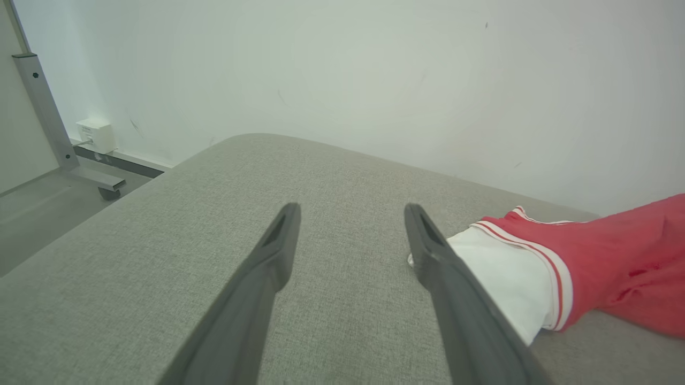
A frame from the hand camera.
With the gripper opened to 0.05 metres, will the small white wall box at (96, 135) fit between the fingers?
No.
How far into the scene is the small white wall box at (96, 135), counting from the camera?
753 millimetres.
